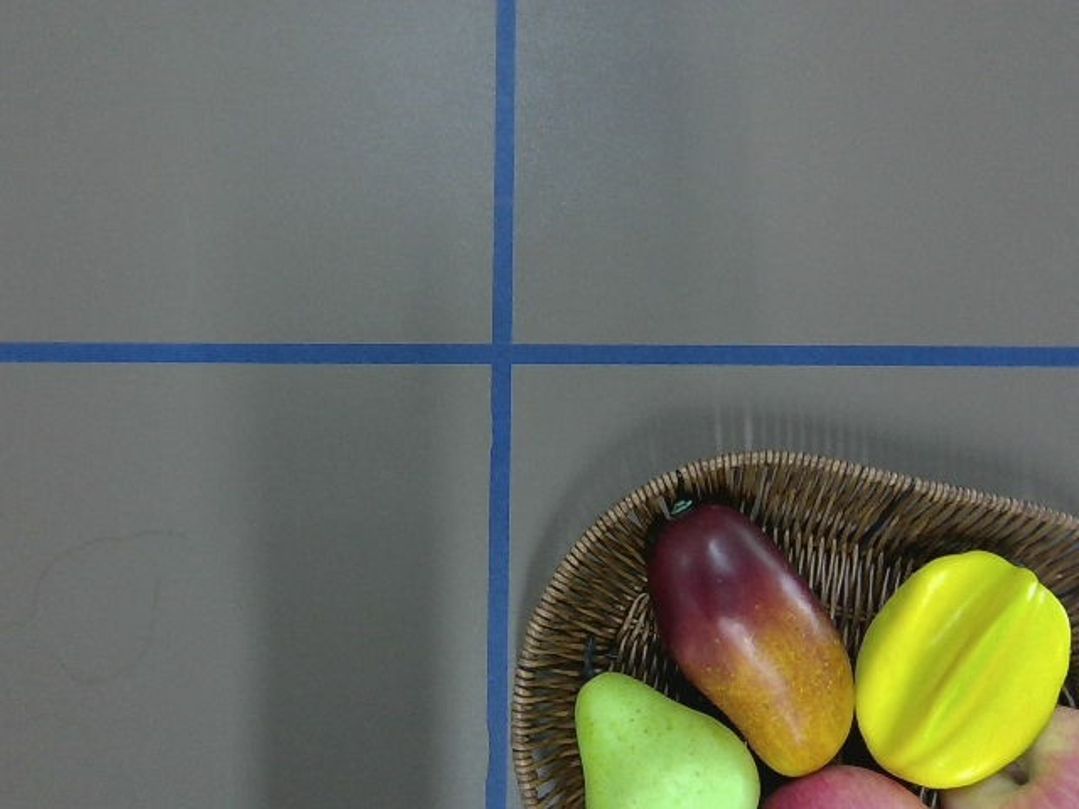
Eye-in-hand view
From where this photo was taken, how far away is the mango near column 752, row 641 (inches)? 12.4 in
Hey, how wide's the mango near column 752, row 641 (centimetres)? 6.2 cm
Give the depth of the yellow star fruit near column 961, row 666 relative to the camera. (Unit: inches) 12.5 in
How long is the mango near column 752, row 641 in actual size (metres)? 0.116 m
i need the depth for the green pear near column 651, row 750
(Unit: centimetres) 31.7 cm
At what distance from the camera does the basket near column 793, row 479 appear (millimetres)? 351 mm
